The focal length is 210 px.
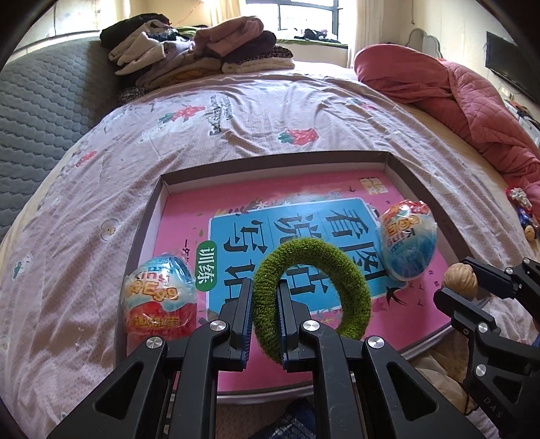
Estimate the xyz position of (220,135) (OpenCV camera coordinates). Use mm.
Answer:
(-79, -162, 322)

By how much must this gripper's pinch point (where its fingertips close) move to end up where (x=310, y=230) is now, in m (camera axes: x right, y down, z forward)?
(0.041, -0.036, 0.061)

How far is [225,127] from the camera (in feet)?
1.100

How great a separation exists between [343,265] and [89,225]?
298 millimetres

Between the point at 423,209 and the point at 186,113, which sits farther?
the point at 186,113

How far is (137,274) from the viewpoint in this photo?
114 mm

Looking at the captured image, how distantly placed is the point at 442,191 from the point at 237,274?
0.303 metres

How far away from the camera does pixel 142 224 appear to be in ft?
0.577

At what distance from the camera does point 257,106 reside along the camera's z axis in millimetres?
401

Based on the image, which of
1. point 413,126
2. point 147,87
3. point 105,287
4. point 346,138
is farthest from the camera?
point 147,87

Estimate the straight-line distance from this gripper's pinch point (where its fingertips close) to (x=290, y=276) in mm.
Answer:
37

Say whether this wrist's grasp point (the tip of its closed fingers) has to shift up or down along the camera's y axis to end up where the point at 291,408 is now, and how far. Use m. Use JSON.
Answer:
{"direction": "down", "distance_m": 0.071}

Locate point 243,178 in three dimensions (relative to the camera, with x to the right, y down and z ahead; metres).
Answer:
(-0.028, -0.063, 0.240)

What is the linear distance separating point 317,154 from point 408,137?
0.274 m

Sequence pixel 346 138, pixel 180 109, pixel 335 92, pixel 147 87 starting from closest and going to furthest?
pixel 346 138 → pixel 180 109 → pixel 335 92 → pixel 147 87

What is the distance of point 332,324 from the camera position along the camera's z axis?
5.29 inches

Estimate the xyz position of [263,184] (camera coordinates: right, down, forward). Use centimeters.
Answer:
(-0.4, -5.4, 23.7)

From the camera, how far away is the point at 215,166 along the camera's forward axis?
23.0 cm

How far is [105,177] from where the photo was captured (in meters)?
0.276

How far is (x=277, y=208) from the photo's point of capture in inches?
8.34

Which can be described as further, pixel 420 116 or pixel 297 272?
pixel 420 116

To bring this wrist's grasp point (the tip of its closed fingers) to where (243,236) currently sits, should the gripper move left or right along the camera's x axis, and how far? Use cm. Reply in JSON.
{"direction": "left", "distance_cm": 2.1}

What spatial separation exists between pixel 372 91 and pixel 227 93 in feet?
1.400

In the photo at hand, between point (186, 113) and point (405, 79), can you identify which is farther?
point (405, 79)

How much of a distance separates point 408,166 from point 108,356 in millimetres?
450

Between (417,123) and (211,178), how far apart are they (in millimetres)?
473

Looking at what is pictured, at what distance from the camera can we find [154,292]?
0.107m
